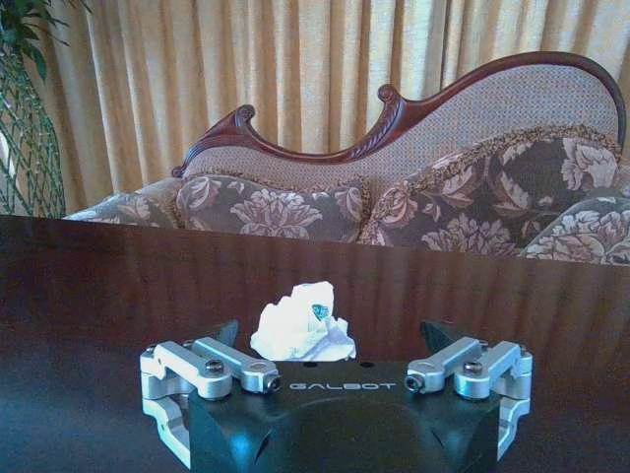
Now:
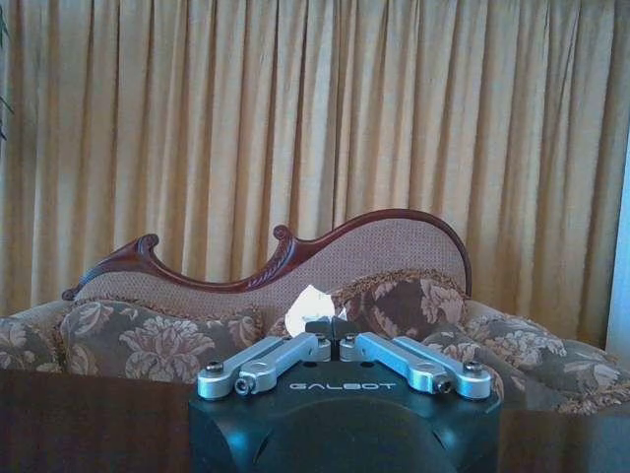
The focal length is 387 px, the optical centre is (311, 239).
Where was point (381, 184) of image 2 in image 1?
[505, 26]
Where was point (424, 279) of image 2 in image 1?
[569, 137]
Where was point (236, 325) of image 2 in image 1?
[343, 196]
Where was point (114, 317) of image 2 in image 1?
[223, 191]
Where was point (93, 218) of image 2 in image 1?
[185, 95]
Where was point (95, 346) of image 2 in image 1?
[210, 218]
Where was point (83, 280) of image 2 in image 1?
[188, 157]
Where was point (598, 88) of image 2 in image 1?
out of view
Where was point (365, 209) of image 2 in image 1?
[483, 59]
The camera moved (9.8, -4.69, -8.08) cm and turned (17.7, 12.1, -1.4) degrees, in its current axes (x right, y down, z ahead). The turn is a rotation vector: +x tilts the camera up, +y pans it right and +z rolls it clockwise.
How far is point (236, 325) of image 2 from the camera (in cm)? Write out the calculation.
In image 1: (343, 196)
Lens distortion: small
Corrected for the turn = (343, 196) rotated by (-17.7, -12.1, 1.4) degrees = (260, 317)
Parallax in x = 260 - 236 = 24 px
Pixels from centre = 260 - 311 = -51 px
Depth = (focal length * move right - pixels from centre * move ahead) / parallax = (387 * 9.8 - (-51) * (-8.08)) / 24 = (3792.6 - 412.08) / 24 = 3380.52 / 24 = 140.9 cm
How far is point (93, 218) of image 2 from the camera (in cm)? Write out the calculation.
In image 1: (185, 95)
Lens distortion: small
Corrected for the turn = (185, 95) rotated by (-17.7, -12.1, 1.4) degrees = (101, 210)
Parallax in x = 101 - 93 = 8 px, too small to triangulate
Estimated depth: about 215.6 cm
